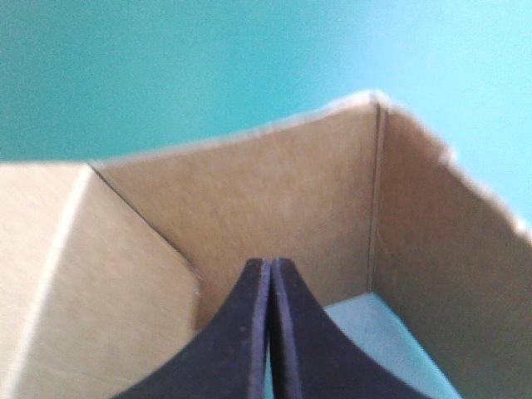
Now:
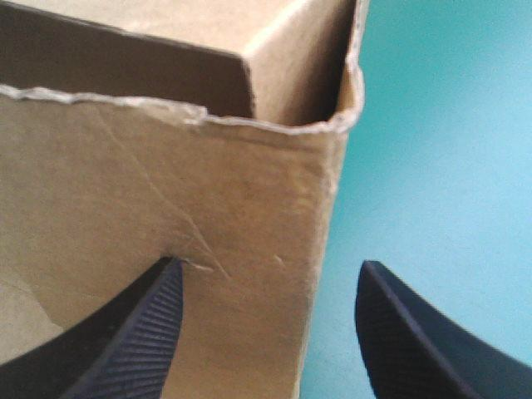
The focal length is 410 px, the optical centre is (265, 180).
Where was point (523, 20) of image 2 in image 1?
[356, 20]
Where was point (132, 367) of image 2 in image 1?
on the gripper
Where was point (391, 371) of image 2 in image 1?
on the gripper
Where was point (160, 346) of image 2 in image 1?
on the gripper
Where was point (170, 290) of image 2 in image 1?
on the gripper
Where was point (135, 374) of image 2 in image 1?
on the gripper
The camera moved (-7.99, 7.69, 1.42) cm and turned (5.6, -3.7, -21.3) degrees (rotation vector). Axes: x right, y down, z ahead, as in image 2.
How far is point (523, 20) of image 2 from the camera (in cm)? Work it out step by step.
Same point in image 1: (356, 20)
Lens distortion: small
With the camera's turn undone = (356, 20) rotated by (-5.6, 3.7, 21.3) degrees = (425, 109)
Disparity in x = 425 - 523 = -98 px
Pixels from centre = 425 - 265 = 160 px
Depth = (focal length * move right - pixels from centre * move ahead) / disparity = (410 * (-7.99) - 160 * 1.42) / (-98) = (-3275.9 - 227.2) / (-98) = -3503.1 / (-98) = 35.7 cm
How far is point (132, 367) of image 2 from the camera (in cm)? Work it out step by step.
Same point in image 1: it moves with the camera, so can't triangulate
Estimated depth: about 8.2 cm
